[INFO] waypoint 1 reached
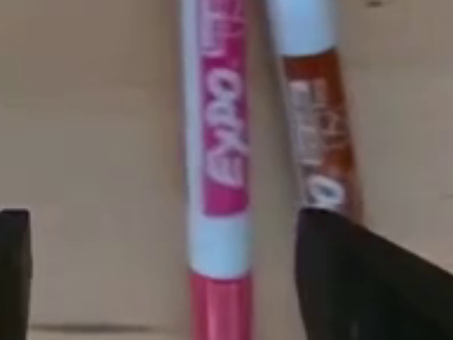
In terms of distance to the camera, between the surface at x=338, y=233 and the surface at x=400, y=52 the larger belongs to the surface at x=400, y=52.
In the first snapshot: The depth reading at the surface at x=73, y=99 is 0.128 m.
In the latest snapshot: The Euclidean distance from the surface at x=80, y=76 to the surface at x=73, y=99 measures 0.004 m.
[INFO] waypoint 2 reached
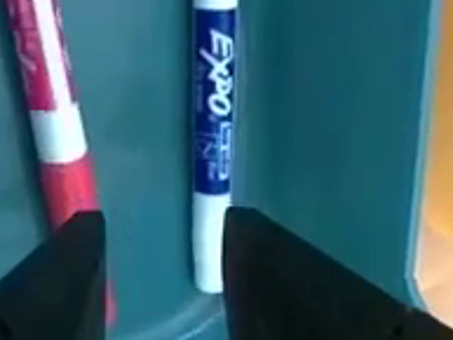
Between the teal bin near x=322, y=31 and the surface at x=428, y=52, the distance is 0.026 m.
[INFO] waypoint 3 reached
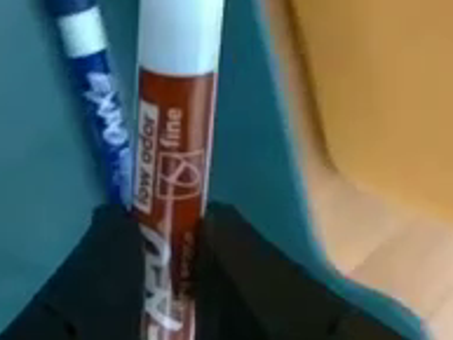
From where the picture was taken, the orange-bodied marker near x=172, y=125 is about 0.091 m away.
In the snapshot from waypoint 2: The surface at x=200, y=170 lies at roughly 0.196 m from the camera.
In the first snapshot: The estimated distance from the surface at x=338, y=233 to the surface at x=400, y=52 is 0.048 m.
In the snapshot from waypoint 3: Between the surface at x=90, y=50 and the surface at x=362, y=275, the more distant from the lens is the surface at x=362, y=275.
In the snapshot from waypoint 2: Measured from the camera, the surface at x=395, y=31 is 0.174 m away.
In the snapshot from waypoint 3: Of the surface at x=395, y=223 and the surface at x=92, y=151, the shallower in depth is the surface at x=92, y=151.
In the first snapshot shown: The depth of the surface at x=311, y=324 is 0.085 m.
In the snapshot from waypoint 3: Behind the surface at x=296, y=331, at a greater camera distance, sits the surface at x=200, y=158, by 0.022 m.
